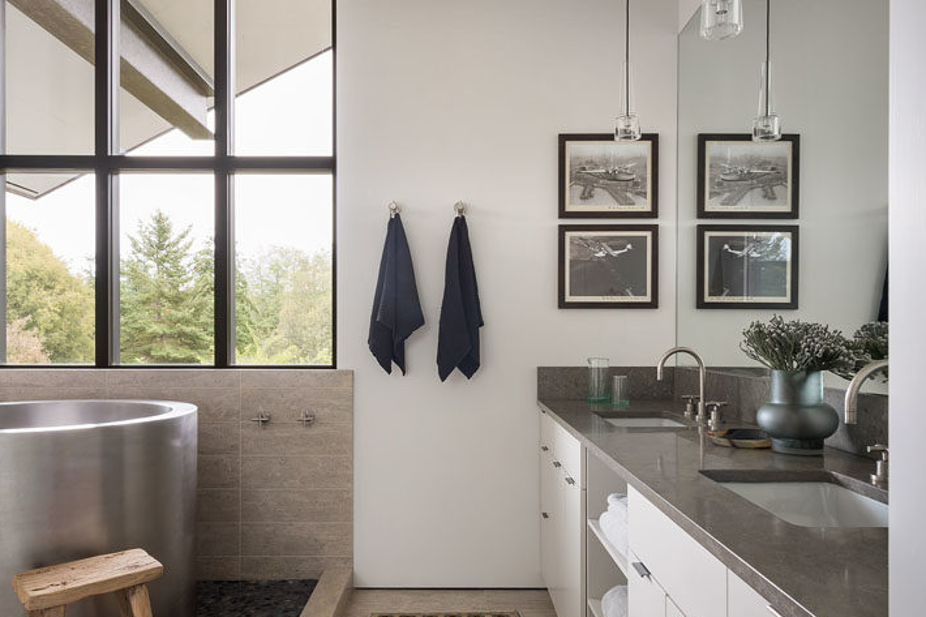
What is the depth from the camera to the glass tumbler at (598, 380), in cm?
296.3
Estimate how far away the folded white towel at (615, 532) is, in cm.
177.7
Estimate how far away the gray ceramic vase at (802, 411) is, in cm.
173.1
